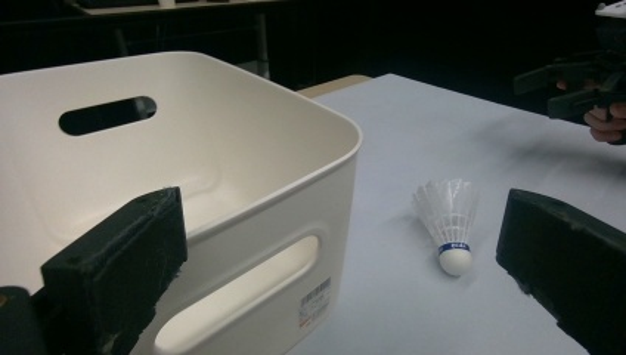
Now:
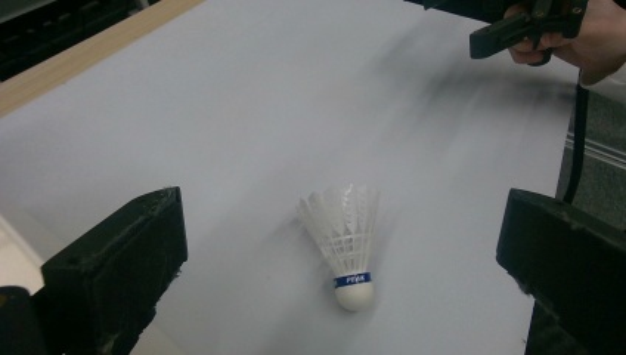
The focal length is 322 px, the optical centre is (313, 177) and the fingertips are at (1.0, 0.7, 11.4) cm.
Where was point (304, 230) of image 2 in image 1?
[414, 221]
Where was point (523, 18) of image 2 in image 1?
[593, 92]
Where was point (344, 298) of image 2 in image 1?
[445, 261]
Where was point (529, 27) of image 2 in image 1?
[597, 98]
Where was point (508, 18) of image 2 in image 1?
[580, 90]
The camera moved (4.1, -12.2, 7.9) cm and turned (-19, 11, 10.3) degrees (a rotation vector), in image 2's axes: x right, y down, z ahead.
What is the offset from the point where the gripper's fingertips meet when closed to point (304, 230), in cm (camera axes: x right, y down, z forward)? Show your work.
In image 1: (414, 221)
Lens distortion: small
With the camera's turn undone = (414, 221) rotated by (19, -11, -10.3) degrees = (347, 101)
Parallax in y = 101 − 230 = -129 px
Pixels from centre = 101 − 177 = -76 px
Depth = (focal length × move down − pixels from centre × move ahead) / parallax = (322 × (-12.2) − (-76) × 7.9) / (-129) = (-3928.4 − (-600.4)) / (-129) = -3328 / (-129) = 25.8 cm
Right of the camera = (x − centre x) × depth / focal length = (304 − 313) × 25.8 / 322 = -0.7 cm
Down from the camera = (y − centre y) × depth / focal length = (230 − 177) × 25.8 / 322 = 4.2 cm
Offset = (right, down, depth) − fingertips = (-0.7, 4.2, 25.8) − (1.0, 0.7, 11.4) = (-1.7, 3.5, 14.4) cm
If I closed now, would that point be between the fingertips? no
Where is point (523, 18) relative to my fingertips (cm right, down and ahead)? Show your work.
In image 1: (593, 92)
Lens distortion: small
With the camera's turn undone = (593, 92) rotated by (19, -11, -10.3) degrees = (507, -64)
Parallax in y = -64 − 18 = -82 px
Pixels from centre = -64 − 177 = -241 px
Depth = (focal length × move down − pixels from centre × move ahead) / parallax = (322 × (-12.2) − (-241) × 7.9) / (-82) = (-3928.4 − (-1903.9)) / (-82) = -2024.5 / (-82) = 24.7 cm
Right of the camera ≈ 16.3 cm
Down from the camera ≈ -12.3 cm
Offset = (right, down, depth) − fingertips = (16.3, -12.3, 24.7) − (1.0, 0.7, 11.4) = (15.3, -13.0, 13.3) cm
If I closed now, would that point be between the fingertips? no
